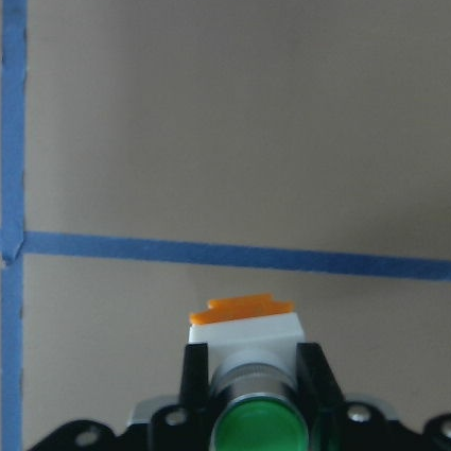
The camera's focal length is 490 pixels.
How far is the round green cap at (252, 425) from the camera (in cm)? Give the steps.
Actual size ≈ 2.3 cm
Endpoints: (217, 425), (304, 425)
Size in the image = 304 - 217 = 87 px
Depth = focal length * actual size / size in the image = 490 * 2.3 / 87 = 13.0 cm
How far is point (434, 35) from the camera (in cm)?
20.4
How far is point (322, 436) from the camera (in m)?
0.120
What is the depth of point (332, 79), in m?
0.206
